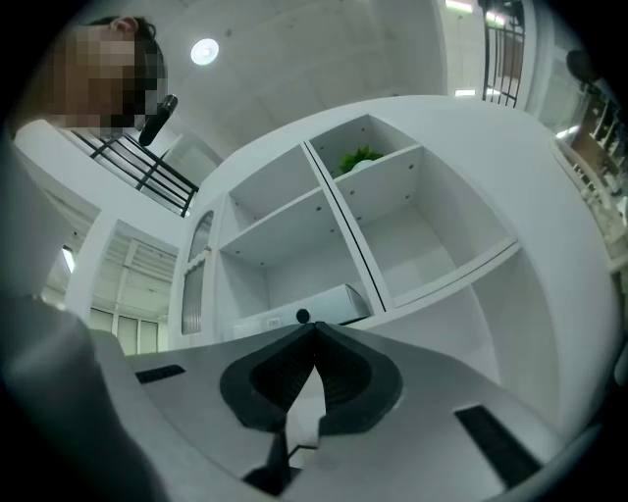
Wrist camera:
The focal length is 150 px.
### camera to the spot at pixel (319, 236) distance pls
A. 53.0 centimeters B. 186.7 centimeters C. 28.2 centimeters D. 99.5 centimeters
A. 53.0 centimeters

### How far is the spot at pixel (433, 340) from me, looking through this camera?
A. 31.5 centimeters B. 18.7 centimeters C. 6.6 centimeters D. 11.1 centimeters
A. 31.5 centimeters

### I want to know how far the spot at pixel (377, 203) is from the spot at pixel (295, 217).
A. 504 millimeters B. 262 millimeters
B. 262 millimeters

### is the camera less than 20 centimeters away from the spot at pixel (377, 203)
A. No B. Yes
A. No

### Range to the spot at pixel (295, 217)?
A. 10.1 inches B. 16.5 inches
B. 16.5 inches

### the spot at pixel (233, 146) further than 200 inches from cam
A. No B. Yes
A. No

